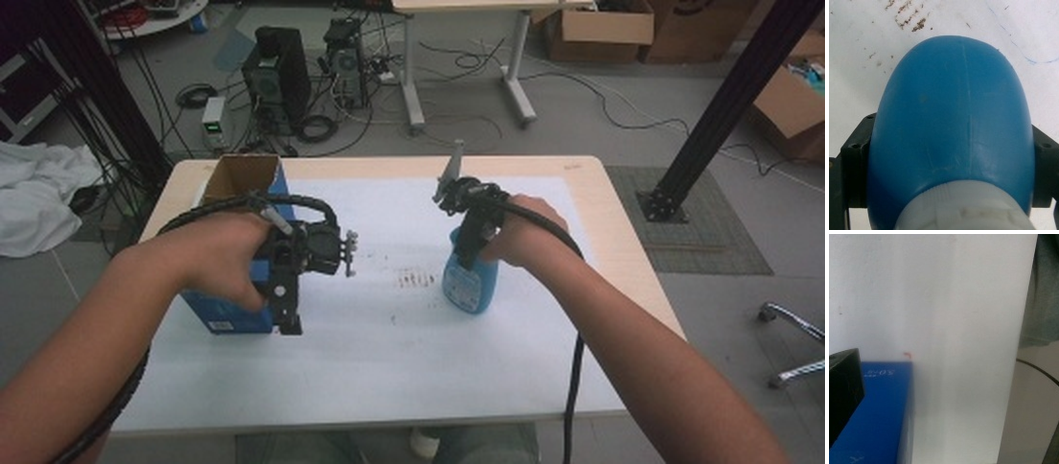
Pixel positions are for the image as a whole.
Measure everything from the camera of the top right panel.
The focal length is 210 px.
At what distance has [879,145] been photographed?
0.072m

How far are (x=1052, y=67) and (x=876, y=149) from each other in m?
0.213

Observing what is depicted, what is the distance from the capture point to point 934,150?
66mm

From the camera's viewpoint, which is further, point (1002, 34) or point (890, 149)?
point (1002, 34)

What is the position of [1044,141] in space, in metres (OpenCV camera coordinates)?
(0.040, 0.011, 0.087)

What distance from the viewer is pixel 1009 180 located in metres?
0.069

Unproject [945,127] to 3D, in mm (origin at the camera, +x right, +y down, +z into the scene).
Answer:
(0, 4, 69)

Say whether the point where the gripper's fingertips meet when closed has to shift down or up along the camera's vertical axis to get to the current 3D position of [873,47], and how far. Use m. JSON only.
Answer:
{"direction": "up", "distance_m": 0.072}

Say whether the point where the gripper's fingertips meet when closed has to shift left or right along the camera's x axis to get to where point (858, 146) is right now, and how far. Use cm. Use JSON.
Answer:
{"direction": "left", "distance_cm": 3.0}

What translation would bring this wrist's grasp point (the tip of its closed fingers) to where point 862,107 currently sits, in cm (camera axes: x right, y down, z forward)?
(-8.2, -1.4, 9.8)

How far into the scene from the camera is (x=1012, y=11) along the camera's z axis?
0.206 m

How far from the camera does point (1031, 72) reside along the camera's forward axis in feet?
0.737

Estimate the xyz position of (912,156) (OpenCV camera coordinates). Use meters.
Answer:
(-0.010, 0.013, 0.066)

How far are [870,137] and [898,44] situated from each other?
0.455 ft

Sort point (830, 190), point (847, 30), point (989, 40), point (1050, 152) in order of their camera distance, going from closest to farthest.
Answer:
point (830, 190), point (1050, 152), point (847, 30), point (989, 40)

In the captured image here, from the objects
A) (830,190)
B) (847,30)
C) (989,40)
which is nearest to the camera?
(830,190)

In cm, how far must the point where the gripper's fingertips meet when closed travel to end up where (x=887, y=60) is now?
12.0

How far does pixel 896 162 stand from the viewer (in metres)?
0.067

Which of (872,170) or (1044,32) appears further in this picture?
(1044,32)

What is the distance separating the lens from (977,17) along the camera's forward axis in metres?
0.203

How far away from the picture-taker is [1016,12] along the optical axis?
0.207 metres

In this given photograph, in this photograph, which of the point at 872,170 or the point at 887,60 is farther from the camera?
the point at 887,60

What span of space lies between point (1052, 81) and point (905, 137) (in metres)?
0.209

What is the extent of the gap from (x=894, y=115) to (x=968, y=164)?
0.099ft

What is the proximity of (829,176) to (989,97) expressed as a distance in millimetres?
61

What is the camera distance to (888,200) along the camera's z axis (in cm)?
6.5

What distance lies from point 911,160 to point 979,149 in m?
0.022
